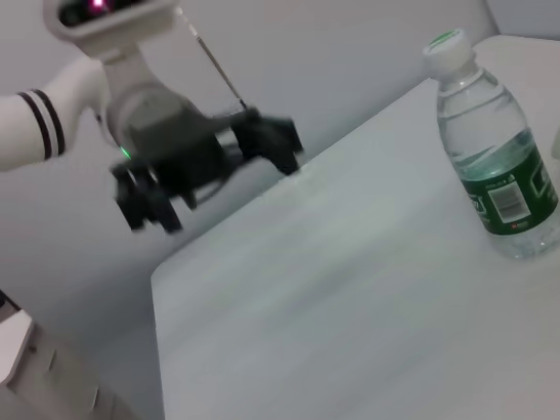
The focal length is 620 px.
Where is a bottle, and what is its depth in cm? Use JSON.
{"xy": [497, 169], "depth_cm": 43.9}
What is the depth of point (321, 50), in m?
0.836
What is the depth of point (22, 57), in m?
0.720
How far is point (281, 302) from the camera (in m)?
0.621
